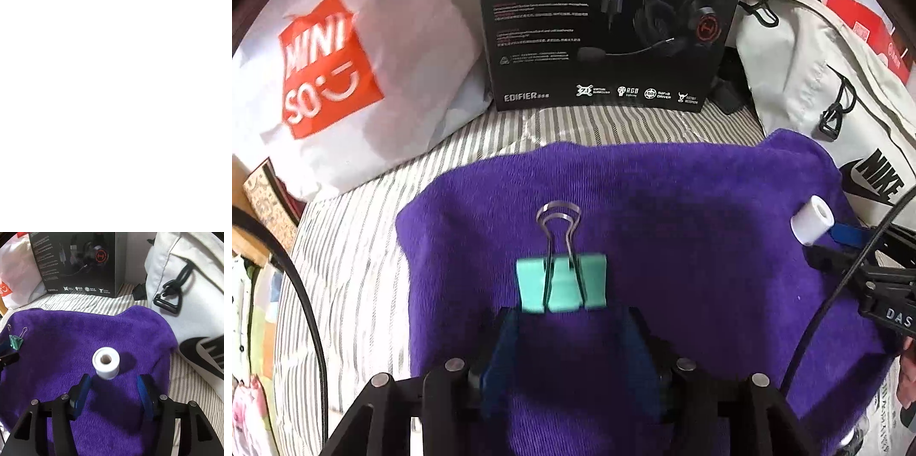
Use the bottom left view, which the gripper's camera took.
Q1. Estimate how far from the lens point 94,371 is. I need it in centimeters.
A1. 13.3

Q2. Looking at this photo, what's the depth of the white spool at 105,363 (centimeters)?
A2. 11.6

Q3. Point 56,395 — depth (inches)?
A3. 4.5

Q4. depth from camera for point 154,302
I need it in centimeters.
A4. 10.7

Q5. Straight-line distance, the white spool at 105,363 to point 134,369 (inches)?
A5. 1.6

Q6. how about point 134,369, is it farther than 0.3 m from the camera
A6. No

